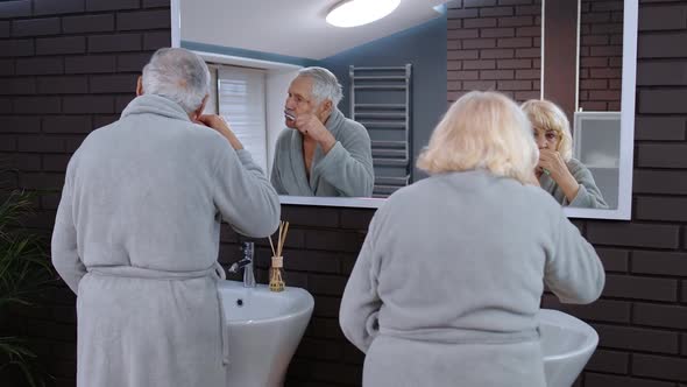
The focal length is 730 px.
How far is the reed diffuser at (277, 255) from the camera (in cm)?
246.1
